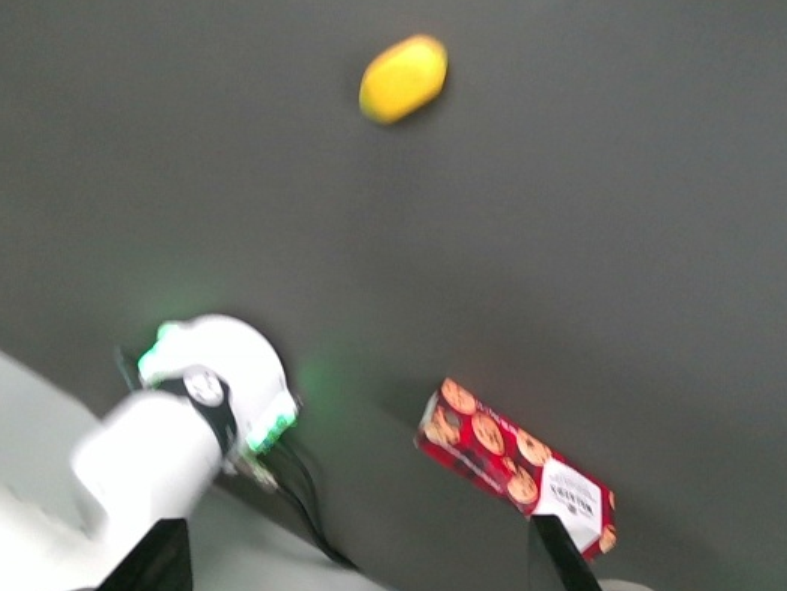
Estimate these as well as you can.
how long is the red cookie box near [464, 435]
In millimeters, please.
The estimate for the length of the red cookie box near [464, 435] is 241 mm.
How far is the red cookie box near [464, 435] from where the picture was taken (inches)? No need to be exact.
Seen from the camera, the red cookie box near [464, 435] lies at a depth of 24 in.
